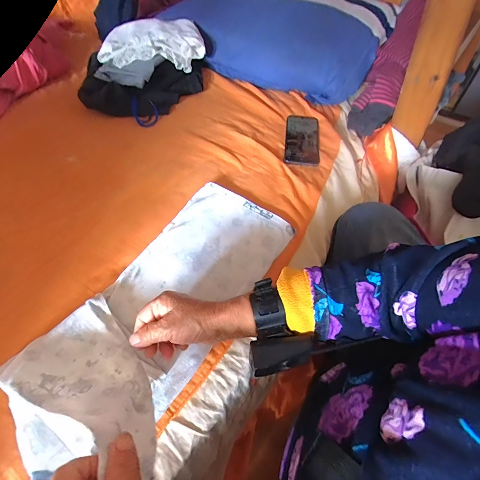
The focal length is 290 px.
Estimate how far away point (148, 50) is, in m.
0.73
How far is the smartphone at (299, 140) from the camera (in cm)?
67.0
